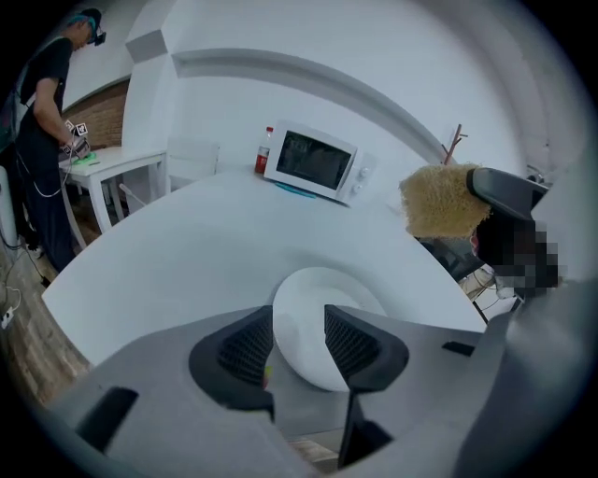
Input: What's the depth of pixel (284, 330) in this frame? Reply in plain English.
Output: Pixel (284, 330) has a depth from the camera of 11.6 cm.
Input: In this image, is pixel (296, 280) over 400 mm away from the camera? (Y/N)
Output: N
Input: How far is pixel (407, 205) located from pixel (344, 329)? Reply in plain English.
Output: The distance from pixel (407, 205) to pixel (344, 329) is 12.7 cm.
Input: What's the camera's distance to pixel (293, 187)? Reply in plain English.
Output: In this image, the depth of pixel (293, 187) is roughly 57.9 cm.
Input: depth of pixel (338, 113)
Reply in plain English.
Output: From where the picture was taken, pixel (338, 113) is about 74.0 cm away.
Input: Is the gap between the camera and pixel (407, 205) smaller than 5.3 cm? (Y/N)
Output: N
